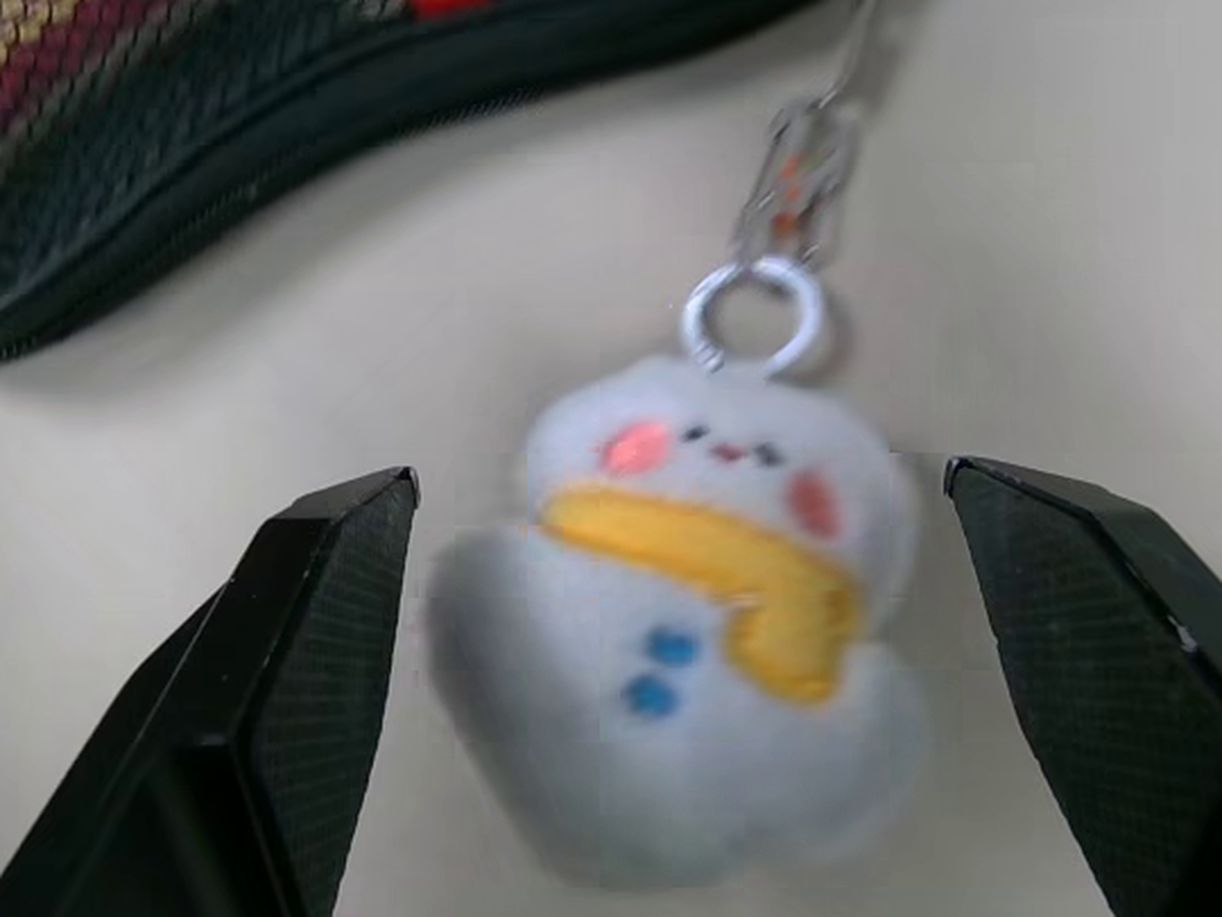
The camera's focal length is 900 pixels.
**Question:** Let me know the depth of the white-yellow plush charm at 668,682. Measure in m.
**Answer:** I'd estimate 0.090 metres.

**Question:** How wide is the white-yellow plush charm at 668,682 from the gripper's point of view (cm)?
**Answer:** Just about 5.2 centimetres.

